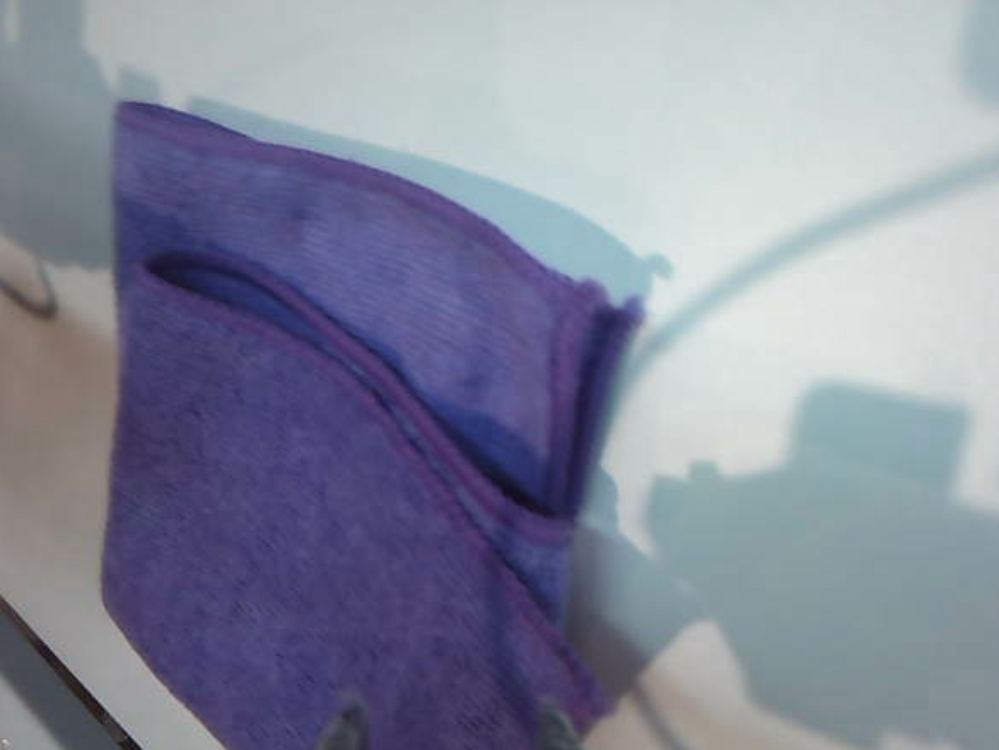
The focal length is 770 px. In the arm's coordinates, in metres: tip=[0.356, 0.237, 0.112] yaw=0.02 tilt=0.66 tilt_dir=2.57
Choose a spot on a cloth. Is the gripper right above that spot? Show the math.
Cloth: pixel (366, 385)
Spot straight below the gripper: (680, 542)
Gap right in the picture ≈ -0.068 m
Gap up in the picture ≈ 0.026 m
Picture right, in the arm's axes = (cos(yaw), sin(yaw)) = (cos(0.02), sin(0.02)) = (1.000, 0.020)
Picture up, in the arm's axes = (-sin(yaw), cos(yaw)) = (-0.020, 1.000)
Move = gap right × picture right + gap up × picture up = -0.068 × (1.000, 0.020) + 0.026 × (-0.020, 1.000) = (-0.069, 0.025) m
New position = tip + move = (0.356, 0.237) + (-0.069, 0.025) = (0.287, 0.262) m
Length of the move = √((-0.069)² + 0.025²) = 0.073 m
Lined up (within 0.02 m)? 0.073 ≥ 0.02, so no
